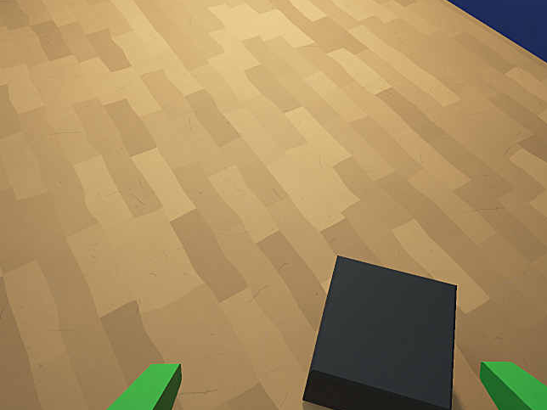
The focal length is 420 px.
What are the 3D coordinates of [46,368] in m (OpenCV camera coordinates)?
(-0.107, 0.077, 0.198)

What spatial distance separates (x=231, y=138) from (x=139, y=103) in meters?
0.077

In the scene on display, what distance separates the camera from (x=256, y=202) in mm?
255

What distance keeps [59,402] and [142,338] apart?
4.3 cm

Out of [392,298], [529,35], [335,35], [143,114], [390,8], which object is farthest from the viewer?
[529,35]

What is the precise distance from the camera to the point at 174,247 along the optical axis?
0.237 m

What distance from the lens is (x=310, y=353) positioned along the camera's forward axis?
7.92 inches

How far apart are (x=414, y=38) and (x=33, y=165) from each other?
1.026 feet

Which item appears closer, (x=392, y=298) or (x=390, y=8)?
(x=392, y=298)

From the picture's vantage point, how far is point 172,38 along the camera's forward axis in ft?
1.173

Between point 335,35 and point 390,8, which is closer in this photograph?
point 335,35

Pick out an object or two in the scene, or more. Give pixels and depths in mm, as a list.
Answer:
- cube (385, 346): 153 mm

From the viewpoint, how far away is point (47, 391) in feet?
0.628

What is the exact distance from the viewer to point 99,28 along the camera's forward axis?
36.6 centimetres

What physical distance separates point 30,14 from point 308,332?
1.217ft

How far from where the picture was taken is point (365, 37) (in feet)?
1.183

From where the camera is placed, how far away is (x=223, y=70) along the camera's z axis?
0.333 metres

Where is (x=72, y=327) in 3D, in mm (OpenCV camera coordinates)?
(-100, 61, 209)
